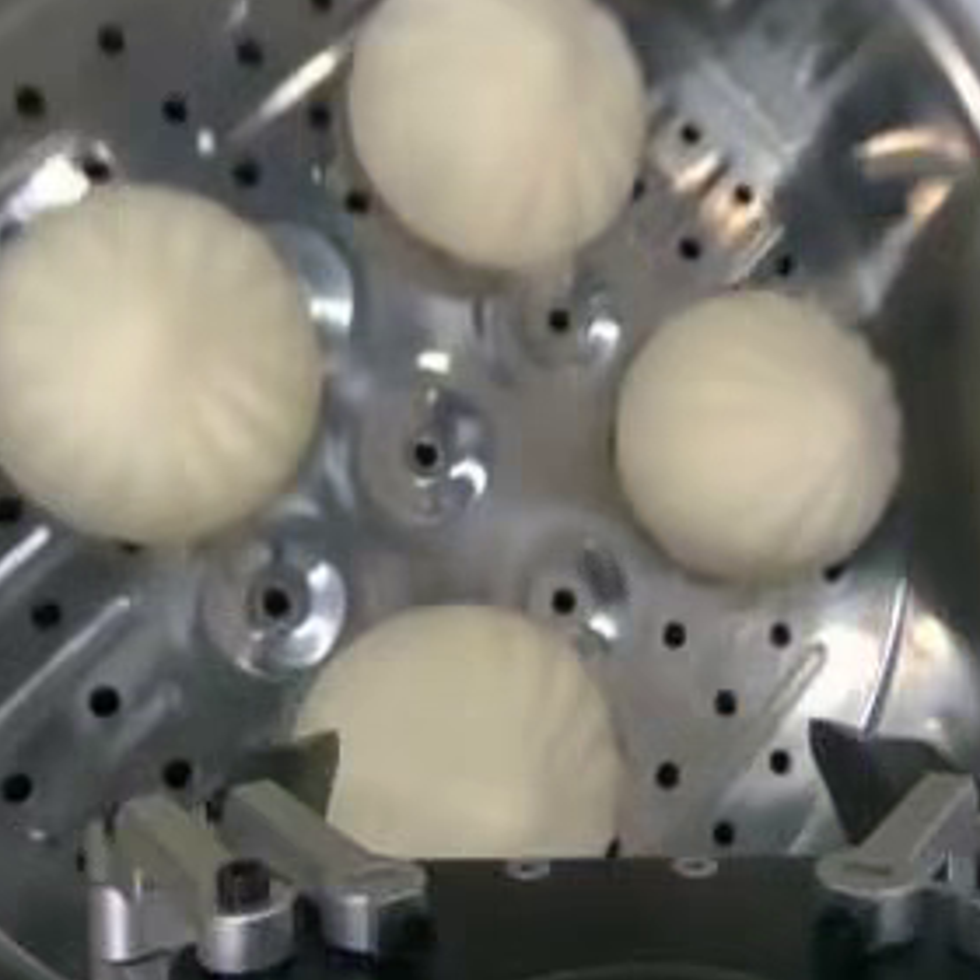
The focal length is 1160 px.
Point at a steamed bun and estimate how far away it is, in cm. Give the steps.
Pixel: (145, 348)
Edge pixels: (143, 187), (143, 540)
Size in pixels = 540 - 187 = 353 px
Physical size ≈ 7.5 cm
Distance = focal length * physical size / size in pixels = 1160 * 7.5 / 353 = 24.6 cm
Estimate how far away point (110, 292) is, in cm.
23.3
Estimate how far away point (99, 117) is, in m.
0.28
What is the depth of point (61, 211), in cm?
24.3
